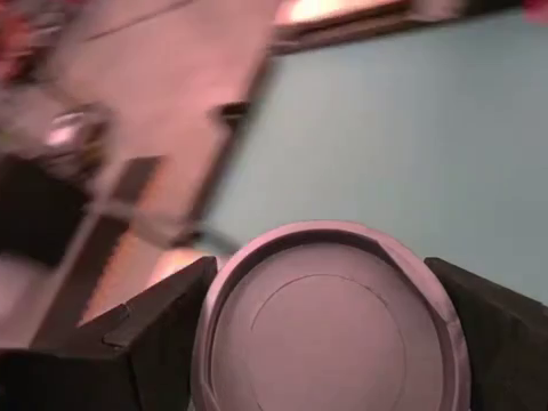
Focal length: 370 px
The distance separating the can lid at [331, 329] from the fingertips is 2.2 cm.
